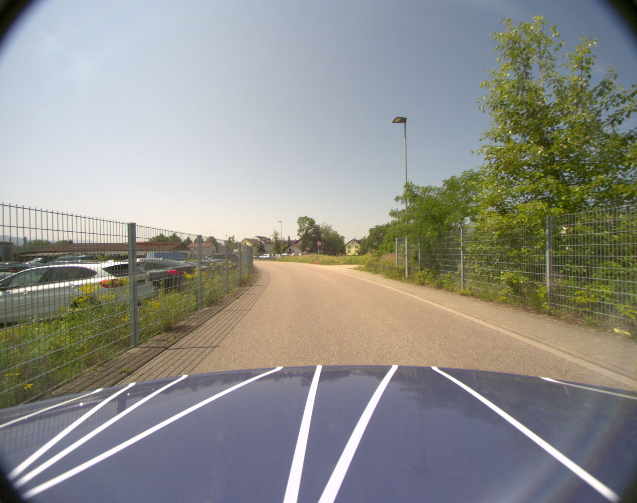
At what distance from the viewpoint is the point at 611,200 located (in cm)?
472

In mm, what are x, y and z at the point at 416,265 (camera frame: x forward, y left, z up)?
(9821, -4242, -515)

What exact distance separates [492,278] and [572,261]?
168 cm

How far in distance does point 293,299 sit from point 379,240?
72985mm

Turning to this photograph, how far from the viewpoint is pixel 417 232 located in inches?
407

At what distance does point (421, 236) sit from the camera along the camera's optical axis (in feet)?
30.0

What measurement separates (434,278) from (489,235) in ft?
8.92

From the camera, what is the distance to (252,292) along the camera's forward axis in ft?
32.3

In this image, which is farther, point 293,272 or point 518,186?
point 293,272

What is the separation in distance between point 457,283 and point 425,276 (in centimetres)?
174

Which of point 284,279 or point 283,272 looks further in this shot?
point 283,272

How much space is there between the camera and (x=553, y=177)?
5583mm

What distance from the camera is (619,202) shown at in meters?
4.41

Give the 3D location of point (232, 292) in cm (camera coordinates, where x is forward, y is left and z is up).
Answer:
(944, 367, -160)

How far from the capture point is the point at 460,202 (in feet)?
28.8

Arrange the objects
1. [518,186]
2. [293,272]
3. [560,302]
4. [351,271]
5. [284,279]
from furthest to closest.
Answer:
[293,272] → [351,271] → [284,279] → [518,186] → [560,302]

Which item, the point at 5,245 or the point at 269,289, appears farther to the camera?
the point at 269,289

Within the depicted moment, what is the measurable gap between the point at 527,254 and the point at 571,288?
42.7 inches

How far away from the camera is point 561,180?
5.59 m

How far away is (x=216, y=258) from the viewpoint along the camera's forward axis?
7.61 meters

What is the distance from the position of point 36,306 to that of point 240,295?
17.1ft

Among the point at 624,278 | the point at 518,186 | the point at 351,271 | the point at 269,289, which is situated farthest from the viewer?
the point at 351,271

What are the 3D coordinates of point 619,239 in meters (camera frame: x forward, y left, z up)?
(4.50, -6.03, 0.29)
